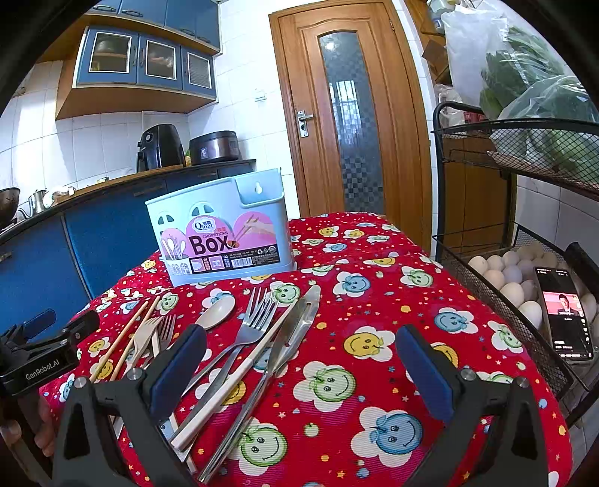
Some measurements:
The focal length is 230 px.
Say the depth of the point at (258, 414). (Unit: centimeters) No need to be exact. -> 12
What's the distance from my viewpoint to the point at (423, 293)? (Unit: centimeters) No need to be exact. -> 20
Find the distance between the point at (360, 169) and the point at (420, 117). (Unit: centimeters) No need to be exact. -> 53
